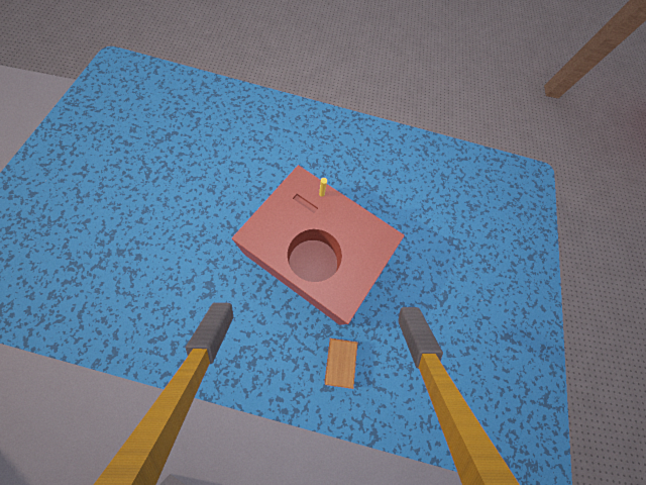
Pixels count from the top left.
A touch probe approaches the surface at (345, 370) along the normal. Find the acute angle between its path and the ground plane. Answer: 90 degrees.
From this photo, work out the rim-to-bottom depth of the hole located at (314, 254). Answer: 3.3 cm.
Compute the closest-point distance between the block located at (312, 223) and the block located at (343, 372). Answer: 1.4 cm.
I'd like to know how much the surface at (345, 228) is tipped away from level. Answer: 0 degrees.
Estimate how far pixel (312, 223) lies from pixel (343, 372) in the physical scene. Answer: 14.7 cm.
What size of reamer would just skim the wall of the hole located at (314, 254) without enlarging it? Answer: 5.2 cm.
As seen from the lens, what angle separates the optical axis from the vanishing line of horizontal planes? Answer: 71 degrees.
